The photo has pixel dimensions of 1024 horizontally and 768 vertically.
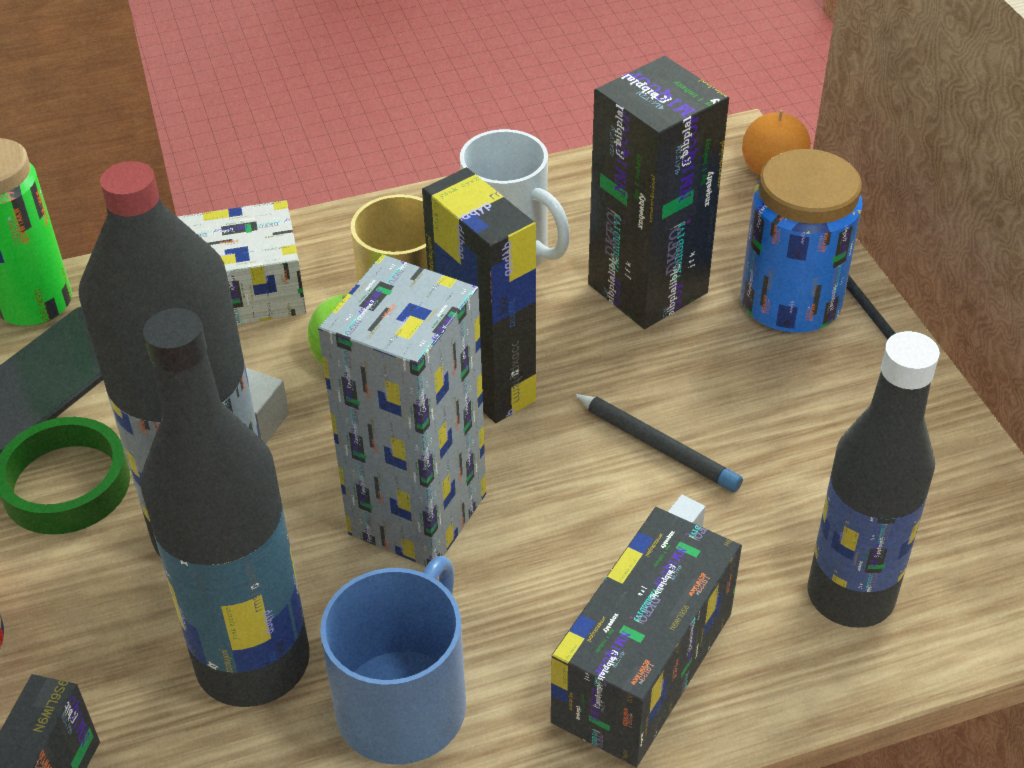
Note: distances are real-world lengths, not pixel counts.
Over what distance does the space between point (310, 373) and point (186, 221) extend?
0.548 ft

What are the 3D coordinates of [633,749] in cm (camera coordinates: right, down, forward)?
(7.4, 22.4, 91.9)

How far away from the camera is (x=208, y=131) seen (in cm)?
292.4

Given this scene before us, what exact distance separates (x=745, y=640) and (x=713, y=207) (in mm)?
350

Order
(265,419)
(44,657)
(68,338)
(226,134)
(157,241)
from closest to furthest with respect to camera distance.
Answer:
(157,241)
(44,657)
(265,419)
(68,338)
(226,134)

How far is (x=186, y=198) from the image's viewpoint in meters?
2.781

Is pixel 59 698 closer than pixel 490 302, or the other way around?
pixel 59 698

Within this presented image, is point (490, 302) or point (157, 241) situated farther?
point (490, 302)

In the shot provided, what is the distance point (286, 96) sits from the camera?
300.2cm

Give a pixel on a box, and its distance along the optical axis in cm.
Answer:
(643, 635), 90.8 cm

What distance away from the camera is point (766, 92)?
9.815ft

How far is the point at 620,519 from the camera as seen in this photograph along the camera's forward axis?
1069mm

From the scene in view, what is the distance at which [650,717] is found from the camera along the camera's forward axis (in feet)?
2.988

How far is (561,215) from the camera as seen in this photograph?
46.80 inches

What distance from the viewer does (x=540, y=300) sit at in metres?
1.230

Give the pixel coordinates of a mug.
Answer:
(394, 645)

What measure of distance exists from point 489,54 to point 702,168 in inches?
80.63

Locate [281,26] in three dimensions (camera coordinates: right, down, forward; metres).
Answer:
(-0.488, -0.757, 3.180)

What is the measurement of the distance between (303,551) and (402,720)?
19.2 centimetres
